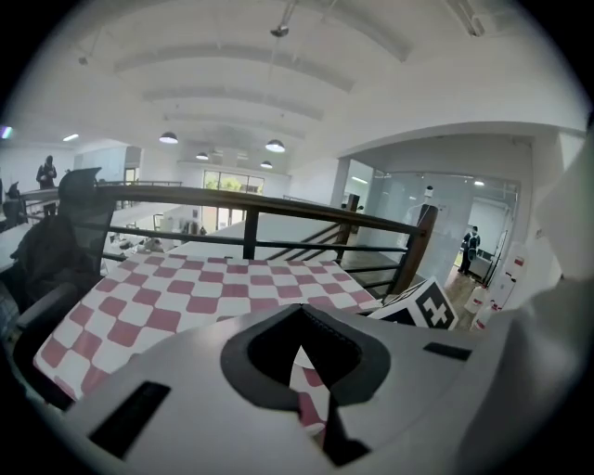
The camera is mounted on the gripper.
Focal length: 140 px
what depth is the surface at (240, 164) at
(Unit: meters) Depth: 5.448 m.
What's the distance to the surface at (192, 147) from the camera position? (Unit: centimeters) 453.0 cm or so.
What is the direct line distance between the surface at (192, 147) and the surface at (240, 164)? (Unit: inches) I'd say 90.7 in.
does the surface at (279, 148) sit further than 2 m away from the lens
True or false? true
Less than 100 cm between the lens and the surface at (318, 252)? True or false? false
